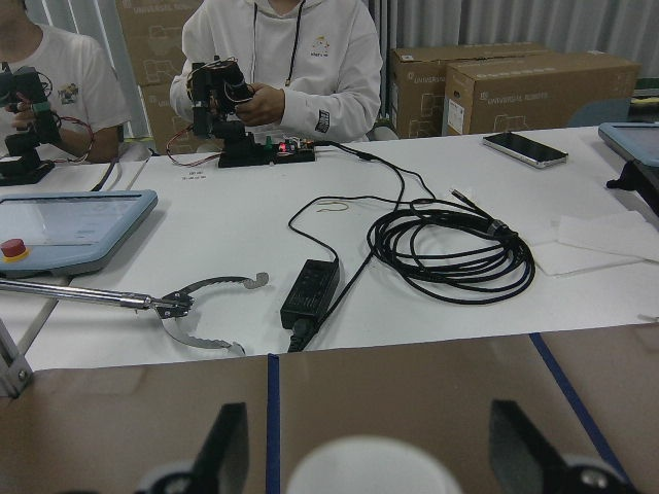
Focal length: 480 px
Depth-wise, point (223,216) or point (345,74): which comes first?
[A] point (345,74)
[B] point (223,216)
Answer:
B
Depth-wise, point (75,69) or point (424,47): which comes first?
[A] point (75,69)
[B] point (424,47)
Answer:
A
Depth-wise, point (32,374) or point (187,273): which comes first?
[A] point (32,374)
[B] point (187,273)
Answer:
A
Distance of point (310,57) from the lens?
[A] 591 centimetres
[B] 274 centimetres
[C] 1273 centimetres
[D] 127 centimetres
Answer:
D
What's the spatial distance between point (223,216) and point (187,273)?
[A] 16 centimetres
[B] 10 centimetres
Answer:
A
